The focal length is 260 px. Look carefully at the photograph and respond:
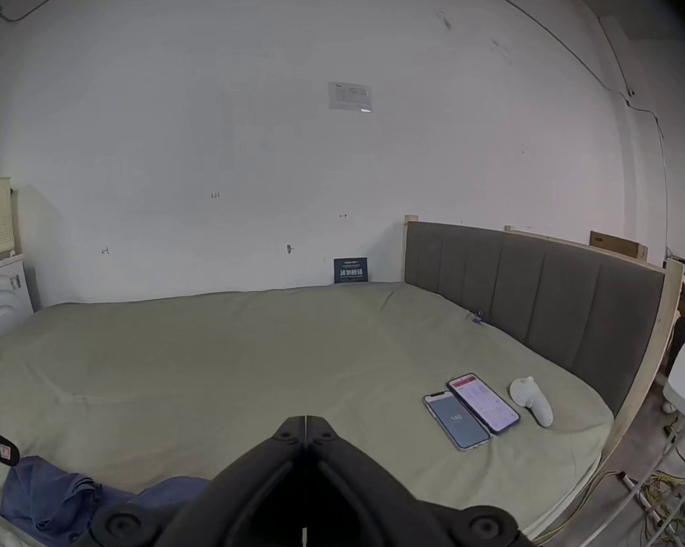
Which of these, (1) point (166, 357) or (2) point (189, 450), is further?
(1) point (166, 357)

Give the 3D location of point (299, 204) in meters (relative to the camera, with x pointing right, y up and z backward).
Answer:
(-0.197, 0.332, -1.219)

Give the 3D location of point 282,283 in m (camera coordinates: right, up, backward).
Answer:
(-0.295, -0.049, -1.265)

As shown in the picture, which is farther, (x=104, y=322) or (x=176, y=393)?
(x=104, y=322)

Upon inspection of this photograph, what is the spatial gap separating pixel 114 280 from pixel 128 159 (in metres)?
0.620

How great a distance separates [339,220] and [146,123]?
43.27 inches

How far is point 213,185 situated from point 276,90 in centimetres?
56.1

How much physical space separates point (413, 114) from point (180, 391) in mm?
1587

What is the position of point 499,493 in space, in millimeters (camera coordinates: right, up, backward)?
(238, -294, -240)

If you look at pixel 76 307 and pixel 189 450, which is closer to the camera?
pixel 189 450

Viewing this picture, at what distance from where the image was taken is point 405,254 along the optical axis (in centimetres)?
130.9

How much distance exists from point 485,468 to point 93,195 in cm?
172.8

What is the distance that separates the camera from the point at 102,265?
0.966m

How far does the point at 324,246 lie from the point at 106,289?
1179 millimetres

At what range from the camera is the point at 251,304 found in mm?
973

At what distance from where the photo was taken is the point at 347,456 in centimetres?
7.1

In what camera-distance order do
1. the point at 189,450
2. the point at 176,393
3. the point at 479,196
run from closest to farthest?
the point at 189,450 < the point at 176,393 < the point at 479,196

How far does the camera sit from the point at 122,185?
3.068 feet

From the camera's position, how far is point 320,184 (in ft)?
4.029

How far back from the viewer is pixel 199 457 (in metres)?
0.286

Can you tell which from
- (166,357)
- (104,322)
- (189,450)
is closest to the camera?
(189,450)

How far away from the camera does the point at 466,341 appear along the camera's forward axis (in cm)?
64.5

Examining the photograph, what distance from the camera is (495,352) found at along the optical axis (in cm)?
58.1
